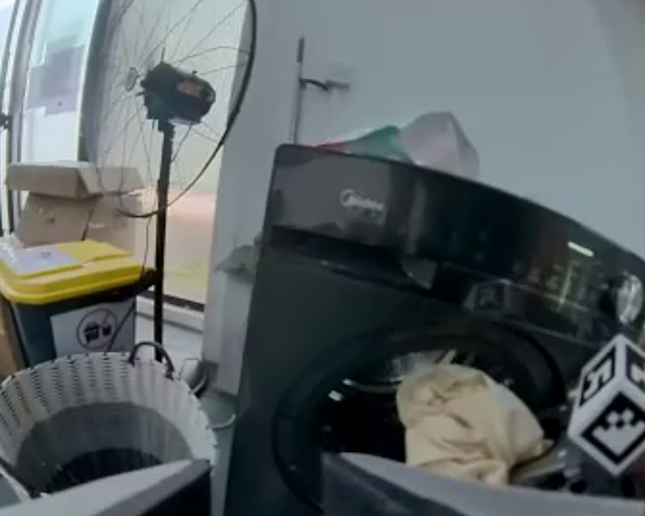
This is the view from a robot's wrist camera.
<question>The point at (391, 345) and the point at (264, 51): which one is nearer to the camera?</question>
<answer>the point at (391, 345)</answer>
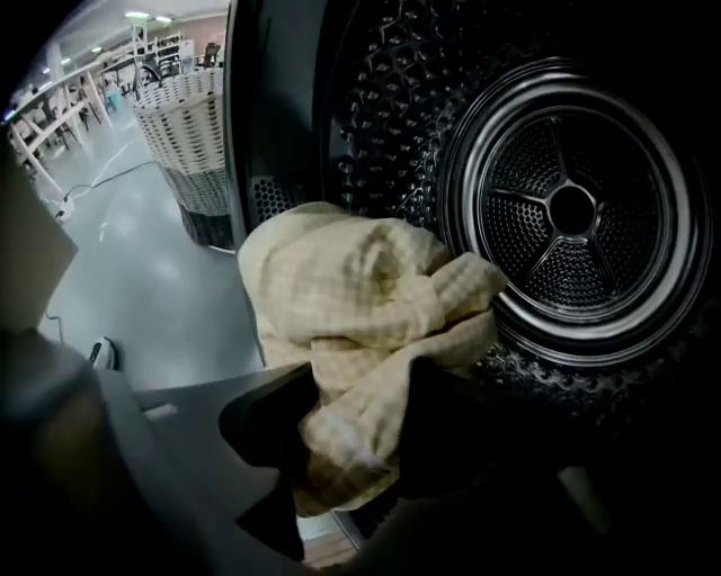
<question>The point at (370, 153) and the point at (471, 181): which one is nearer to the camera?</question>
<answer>the point at (370, 153)</answer>
